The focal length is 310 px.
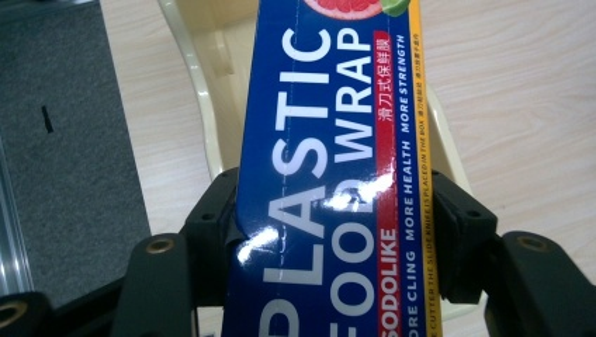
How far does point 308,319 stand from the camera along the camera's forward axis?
0.228ft

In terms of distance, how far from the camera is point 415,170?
0.268 feet

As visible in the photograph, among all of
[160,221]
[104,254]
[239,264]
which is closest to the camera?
[239,264]

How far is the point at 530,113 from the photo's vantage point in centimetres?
38.9

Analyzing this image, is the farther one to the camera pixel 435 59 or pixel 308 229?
pixel 435 59

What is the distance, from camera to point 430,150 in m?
0.225

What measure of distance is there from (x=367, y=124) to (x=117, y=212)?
3.542 ft

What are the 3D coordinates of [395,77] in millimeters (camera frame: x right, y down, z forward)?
(29, -27, 90)

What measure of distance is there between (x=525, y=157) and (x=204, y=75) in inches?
15.33

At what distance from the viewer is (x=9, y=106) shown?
1006 millimetres

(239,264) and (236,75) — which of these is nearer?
(239,264)

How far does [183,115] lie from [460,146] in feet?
1.118

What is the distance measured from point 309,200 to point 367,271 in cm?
2.2

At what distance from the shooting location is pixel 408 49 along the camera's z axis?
0.300ft

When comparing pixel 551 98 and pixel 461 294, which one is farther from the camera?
pixel 551 98

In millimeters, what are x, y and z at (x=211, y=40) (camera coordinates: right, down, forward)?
(-94, -140, 331)

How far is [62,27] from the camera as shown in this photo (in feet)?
3.449

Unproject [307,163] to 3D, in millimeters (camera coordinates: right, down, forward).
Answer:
(2, -1, 82)

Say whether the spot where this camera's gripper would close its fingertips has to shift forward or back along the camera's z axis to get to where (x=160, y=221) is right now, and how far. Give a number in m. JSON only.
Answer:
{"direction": "forward", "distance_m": 0.234}

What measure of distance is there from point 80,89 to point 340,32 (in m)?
1.210

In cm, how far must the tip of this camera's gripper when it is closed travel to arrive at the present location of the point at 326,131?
3.3

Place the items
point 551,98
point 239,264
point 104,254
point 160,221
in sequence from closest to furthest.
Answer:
point 239,264 < point 160,221 < point 551,98 < point 104,254

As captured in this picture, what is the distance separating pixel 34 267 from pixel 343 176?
1239 mm

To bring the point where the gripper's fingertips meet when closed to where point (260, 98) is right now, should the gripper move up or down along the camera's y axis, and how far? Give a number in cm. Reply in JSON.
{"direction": "up", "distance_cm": 2.7}

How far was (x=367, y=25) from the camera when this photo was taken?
9.5 cm

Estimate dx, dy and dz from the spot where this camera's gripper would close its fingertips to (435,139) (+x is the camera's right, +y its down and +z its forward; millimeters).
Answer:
(89, -28, 105)

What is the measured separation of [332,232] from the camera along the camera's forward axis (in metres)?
0.076
